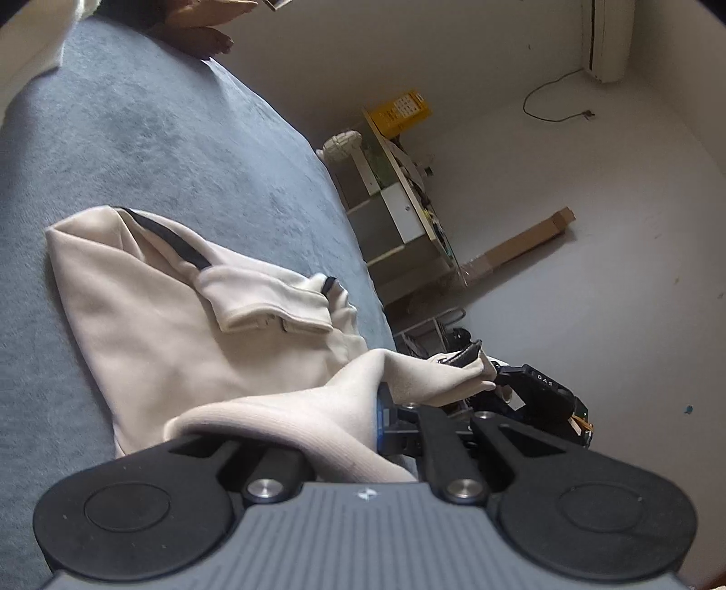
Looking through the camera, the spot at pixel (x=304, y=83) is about 125.4 centimetres away.
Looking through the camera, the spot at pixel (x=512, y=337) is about 156.4 centimetres away.
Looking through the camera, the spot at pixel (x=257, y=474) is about 6.5 centimetres away.
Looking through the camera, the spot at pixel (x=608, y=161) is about 143.9 centimetres away.
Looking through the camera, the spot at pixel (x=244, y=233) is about 41.9 centimetres away.
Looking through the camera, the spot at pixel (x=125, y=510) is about 4.5 centimetres away.
